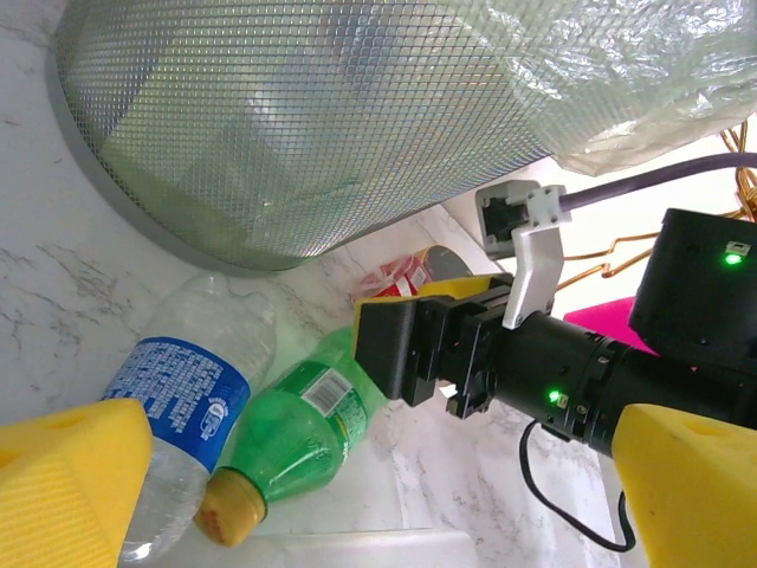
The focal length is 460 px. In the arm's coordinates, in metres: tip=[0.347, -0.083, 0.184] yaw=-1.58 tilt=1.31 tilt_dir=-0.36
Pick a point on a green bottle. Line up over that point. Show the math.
Green bottle: at (296, 426)
Going straight down, the gripper lands at: (48, 510)
Offset right in the image ≈ 0.082 m
Offset up in the image ≈ 0.046 m
Image right, in the arm's axes = (cos(yaw), sin(yaw)) = (cos(-1.58), sin(-1.58)) = (-0.009, -1.000)
Image up, in the arm's axes = (-sin(yaw), cos(yaw)) = (1.000, -0.009)
Move = offset right × image right + offset up × image up = 0.082 × (-0.009, -1.000) + 0.046 × (1.000, -0.009) = (0.045, -0.082) m
Goal = tip + move = (0.347, -0.083) + (0.045, -0.082) = (0.392, -0.165) m
Distance to move = √(0.045² + (-0.082)²) = 0.094 m
Lined up already (within 0.02 m)? 0.094 ≥ 0.02, so no
